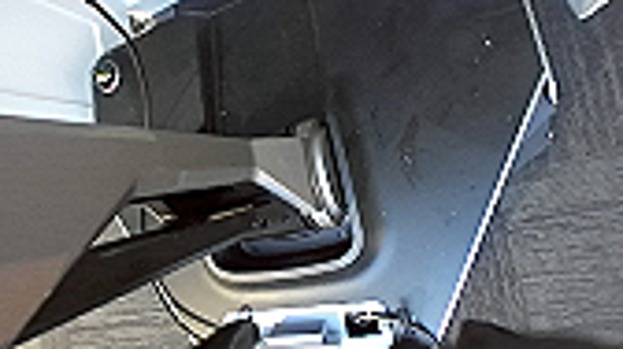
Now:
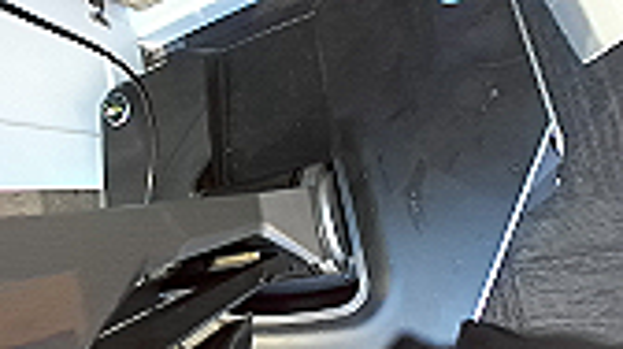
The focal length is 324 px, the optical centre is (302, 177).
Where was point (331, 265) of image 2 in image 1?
[324, 215]
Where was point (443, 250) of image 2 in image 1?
[435, 202]
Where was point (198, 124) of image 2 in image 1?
[190, 88]
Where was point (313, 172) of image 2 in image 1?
[306, 127]
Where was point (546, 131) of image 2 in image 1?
[539, 83]
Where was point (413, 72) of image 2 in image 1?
[406, 25]
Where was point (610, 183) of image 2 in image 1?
[603, 141]
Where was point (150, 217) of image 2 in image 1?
[139, 141]
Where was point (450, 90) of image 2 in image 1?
[443, 43]
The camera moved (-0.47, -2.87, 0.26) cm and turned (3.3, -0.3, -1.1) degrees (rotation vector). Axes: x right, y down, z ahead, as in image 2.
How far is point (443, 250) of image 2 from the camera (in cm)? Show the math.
Match in image 1: (435, 202)
Lens distortion: small
Corrected for the turn = (435, 202) rotated by (-3.3, 0.3, 1.1) degrees = (437, 224)
Disparity in y = 224 − 250 = -26 px
Pixels from centre = 224 − 177 = 47 px
Depth = (focal length × move down − pixels from centre × move ahead) ÷ disparity = (324 × (-2.87) − 47 × 0.26) ÷ (-26) = (-929.88 − 12.22) ÷ (-26) = -942.1 ÷ (-26) = 36.2 cm
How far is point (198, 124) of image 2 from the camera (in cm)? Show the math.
Match in image 1: (190, 88)
Lens distortion: small
Corrected for the turn = (190, 88) rotated by (-3.3, 0.3, 1.1) degrees = (195, 106)
Disparity in y = 106 − 124 = -18 px
Pixels from centre = 106 − 177 = -71 px
Depth = (focal length × move down − pixels from centre × move ahead) ÷ disparity = (324 × (-2.87) − (-71) × 0.26) ÷ (-18) = (-929.88 − (-18.46)) ÷ (-18) = -911.42 ÷ (-18) = 50.6 cm
